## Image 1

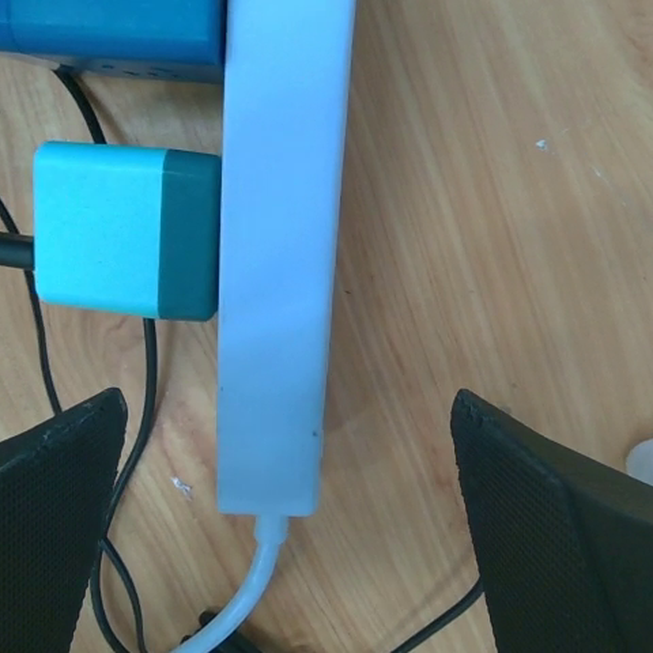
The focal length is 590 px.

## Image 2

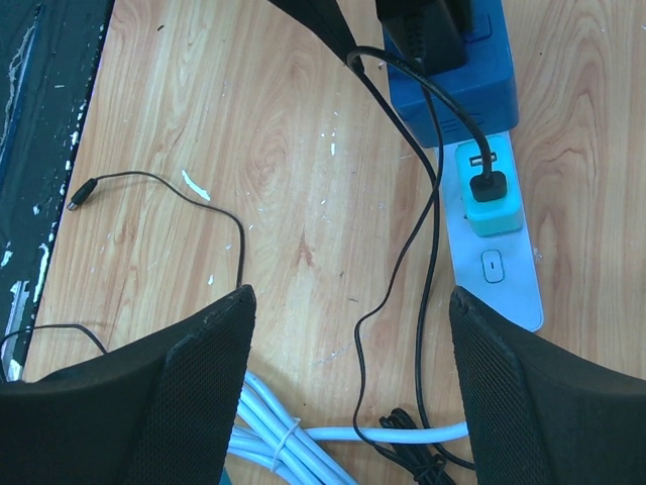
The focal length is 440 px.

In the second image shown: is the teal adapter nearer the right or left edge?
right
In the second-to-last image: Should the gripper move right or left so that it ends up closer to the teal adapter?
left
